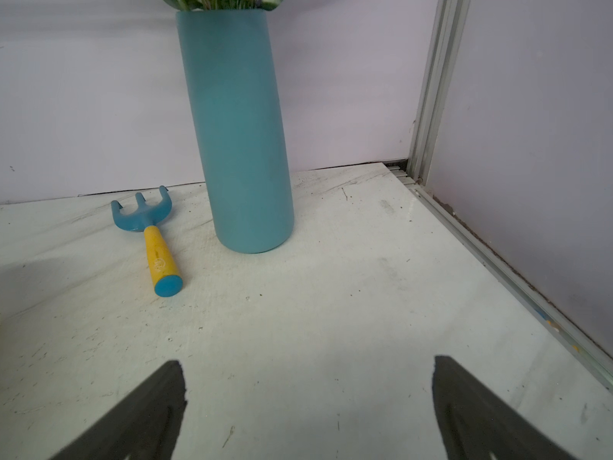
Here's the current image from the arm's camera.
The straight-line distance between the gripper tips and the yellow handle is 8.6 inches.
